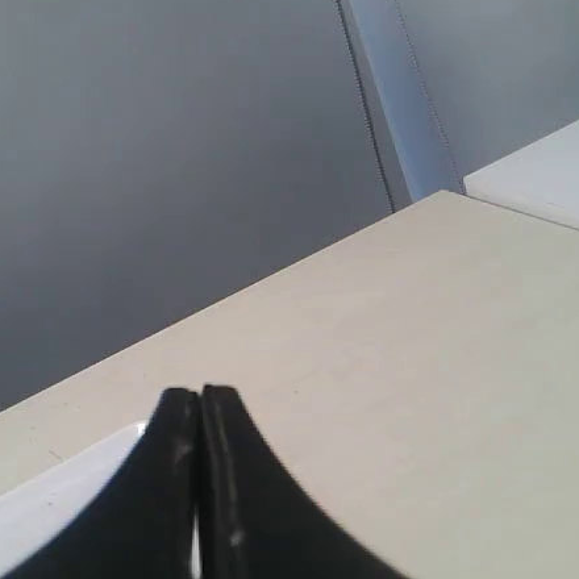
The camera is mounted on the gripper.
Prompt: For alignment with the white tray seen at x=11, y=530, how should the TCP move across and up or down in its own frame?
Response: You'd move 14.5 cm to the left and 29.9 cm down.

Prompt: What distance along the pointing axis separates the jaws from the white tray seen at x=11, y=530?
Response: Something like 29.9 cm.

